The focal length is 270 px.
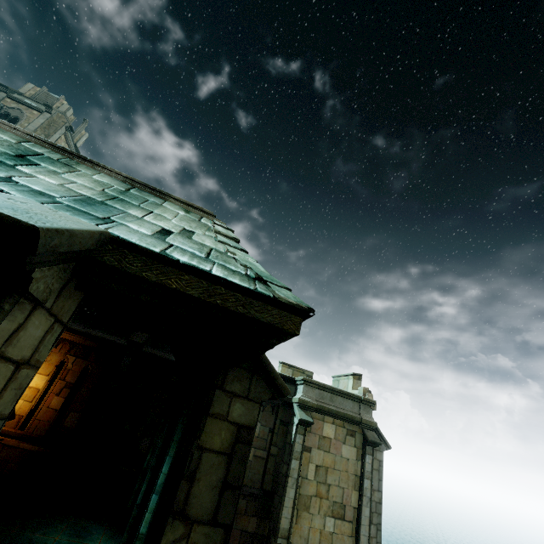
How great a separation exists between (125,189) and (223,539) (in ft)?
14.6

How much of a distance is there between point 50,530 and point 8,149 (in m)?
9.47

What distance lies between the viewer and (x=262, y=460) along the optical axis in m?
12.4

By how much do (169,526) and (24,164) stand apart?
430 centimetres

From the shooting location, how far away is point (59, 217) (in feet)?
6.30

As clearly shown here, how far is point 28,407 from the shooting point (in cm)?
1037

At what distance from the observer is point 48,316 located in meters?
2.02

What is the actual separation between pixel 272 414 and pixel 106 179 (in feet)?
42.3

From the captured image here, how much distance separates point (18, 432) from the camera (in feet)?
32.4

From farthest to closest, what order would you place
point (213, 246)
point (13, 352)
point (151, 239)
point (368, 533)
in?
1. point (368, 533)
2. point (213, 246)
3. point (151, 239)
4. point (13, 352)

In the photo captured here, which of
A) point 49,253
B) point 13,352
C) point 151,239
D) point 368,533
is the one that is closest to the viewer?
point 49,253

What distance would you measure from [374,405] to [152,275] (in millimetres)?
15095

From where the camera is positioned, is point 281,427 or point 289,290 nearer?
point 289,290

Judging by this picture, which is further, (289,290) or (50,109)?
(50,109)

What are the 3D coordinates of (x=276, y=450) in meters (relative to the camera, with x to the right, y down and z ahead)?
(0.22, 8.34, 12.73)

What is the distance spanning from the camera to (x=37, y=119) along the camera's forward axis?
2745 centimetres

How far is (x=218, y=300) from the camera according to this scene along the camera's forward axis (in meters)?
2.38

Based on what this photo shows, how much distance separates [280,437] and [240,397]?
10945 mm

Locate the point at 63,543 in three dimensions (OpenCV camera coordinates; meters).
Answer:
(-5.13, 6.67, 6.68)

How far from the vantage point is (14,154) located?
2.95 m

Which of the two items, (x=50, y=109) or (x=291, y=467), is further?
(x=50, y=109)

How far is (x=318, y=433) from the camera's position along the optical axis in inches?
500

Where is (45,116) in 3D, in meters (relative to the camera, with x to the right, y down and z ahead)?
(-23.23, -15.99, 27.89)
